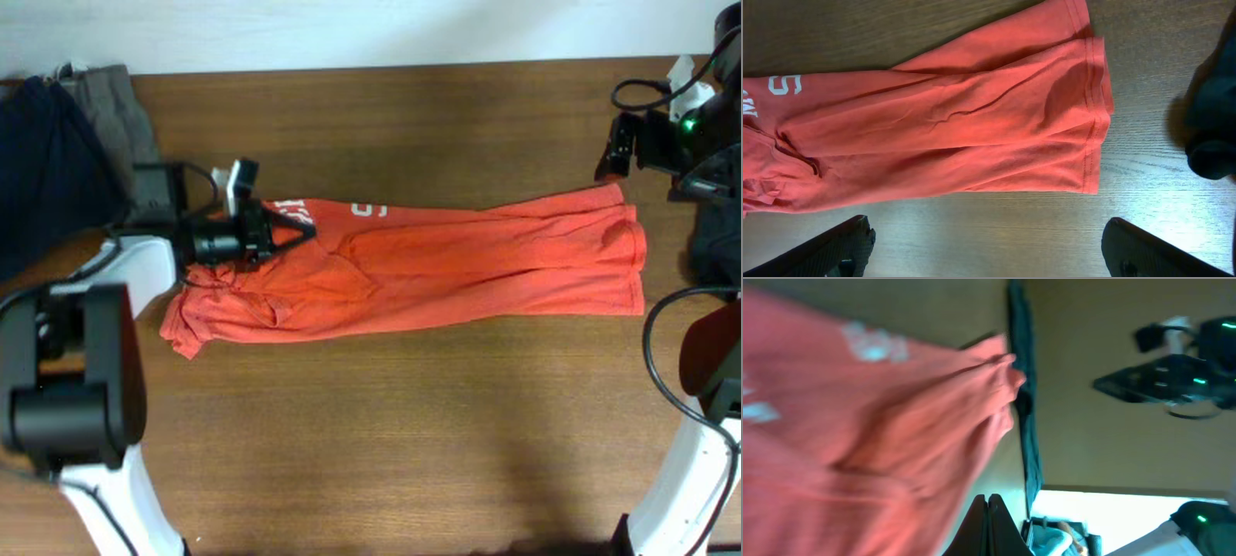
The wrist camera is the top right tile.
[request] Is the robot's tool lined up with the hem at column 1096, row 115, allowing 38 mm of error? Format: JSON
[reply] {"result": false}
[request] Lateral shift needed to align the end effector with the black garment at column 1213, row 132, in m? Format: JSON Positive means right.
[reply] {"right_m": 0.199}
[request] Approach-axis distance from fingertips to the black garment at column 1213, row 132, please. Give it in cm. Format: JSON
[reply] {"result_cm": 13.1}
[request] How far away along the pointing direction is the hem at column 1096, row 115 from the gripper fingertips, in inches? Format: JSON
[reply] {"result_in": 5.1}
